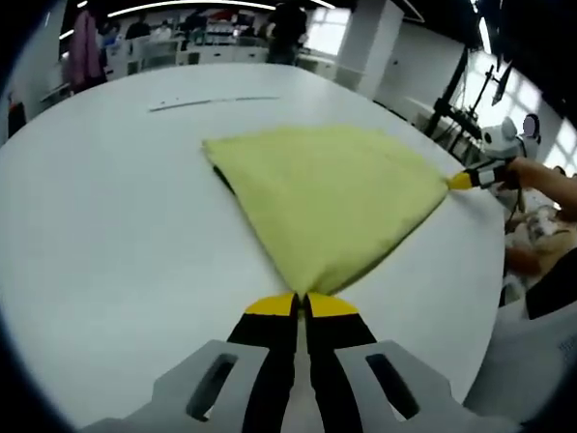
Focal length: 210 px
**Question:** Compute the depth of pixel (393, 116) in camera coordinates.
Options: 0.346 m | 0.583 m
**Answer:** 0.583 m

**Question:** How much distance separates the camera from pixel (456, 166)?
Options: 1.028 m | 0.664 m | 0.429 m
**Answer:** 0.429 m

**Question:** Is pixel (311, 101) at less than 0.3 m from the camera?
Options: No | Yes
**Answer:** No

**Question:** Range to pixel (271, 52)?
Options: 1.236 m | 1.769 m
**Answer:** 1.769 m

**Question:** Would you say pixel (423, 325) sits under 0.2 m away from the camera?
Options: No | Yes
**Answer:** Yes

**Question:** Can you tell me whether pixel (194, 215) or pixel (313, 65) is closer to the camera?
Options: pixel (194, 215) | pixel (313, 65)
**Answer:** pixel (194, 215)

